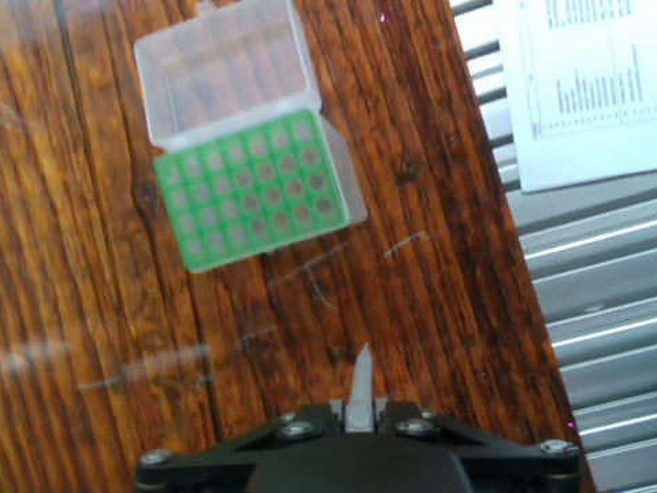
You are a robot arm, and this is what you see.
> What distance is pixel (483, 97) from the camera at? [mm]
533 mm.
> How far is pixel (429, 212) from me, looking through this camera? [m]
0.548 m.
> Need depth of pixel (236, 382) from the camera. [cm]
59.5 cm.
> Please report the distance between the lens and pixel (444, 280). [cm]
54.8 cm.
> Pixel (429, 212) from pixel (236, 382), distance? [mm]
243 mm.
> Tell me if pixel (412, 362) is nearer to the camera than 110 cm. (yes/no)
Yes.
